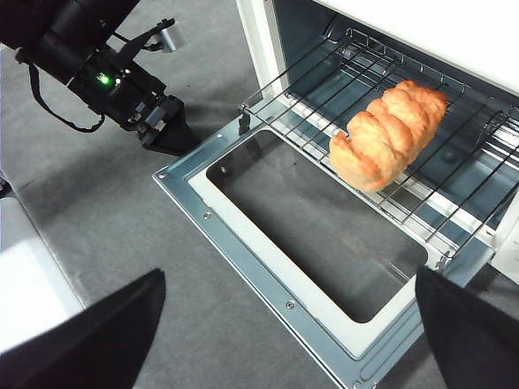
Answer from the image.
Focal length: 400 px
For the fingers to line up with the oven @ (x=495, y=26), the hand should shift 11.8 centimetres right.
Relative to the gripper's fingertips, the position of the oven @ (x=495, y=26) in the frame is higher.
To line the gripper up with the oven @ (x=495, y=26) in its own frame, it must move 7.3 centimetres up.
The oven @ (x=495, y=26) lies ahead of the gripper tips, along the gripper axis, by 14.5 centimetres.
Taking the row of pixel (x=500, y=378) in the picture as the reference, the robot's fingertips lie above it.
